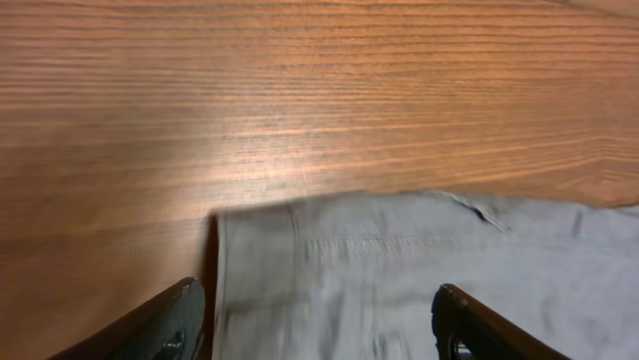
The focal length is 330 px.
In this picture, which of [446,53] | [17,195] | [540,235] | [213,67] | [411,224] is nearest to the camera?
[17,195]

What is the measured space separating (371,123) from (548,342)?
24.4 centimetres

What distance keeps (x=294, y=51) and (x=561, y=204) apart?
27.2 centimetres

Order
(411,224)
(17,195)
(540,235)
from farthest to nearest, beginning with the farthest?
(540,235)
(411,224)
(17,195)

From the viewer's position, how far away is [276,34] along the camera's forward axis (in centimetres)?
19.8

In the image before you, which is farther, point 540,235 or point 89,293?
point 540,235

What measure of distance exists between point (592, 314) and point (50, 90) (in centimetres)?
44.1

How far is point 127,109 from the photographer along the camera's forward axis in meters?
0.16

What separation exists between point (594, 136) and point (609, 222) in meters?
0.09

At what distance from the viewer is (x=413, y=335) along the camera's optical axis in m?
0.22

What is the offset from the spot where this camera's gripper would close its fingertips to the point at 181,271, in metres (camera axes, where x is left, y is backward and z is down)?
(0.072, -0.073, 0.014)

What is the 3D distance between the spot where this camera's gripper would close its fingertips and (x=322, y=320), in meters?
0.11

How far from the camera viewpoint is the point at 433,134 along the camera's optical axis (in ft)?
0.79

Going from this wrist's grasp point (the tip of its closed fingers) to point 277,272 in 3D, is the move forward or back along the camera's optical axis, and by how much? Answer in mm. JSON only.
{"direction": "forward", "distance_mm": 93}

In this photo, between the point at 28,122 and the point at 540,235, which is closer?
the point at 28,122

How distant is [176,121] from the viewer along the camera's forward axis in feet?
0.57

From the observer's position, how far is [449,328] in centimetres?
8.5

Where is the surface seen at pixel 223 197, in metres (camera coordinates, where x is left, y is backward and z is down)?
(0.054, -0.179, 0.009)

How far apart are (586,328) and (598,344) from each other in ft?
0.07

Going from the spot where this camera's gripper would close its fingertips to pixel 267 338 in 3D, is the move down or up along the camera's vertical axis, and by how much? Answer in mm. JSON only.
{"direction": "down", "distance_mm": 55}

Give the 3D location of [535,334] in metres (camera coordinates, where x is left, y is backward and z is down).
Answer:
(-0.179, -0.268, 0.128)

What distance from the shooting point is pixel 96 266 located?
0.15 meters

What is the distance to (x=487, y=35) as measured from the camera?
269 millimetres

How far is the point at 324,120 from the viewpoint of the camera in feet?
0.68

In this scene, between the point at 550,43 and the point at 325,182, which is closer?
the point at 325,182

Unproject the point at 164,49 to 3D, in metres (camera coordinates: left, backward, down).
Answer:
(0.084, -0.173, -0.071)

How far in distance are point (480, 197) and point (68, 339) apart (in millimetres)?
271
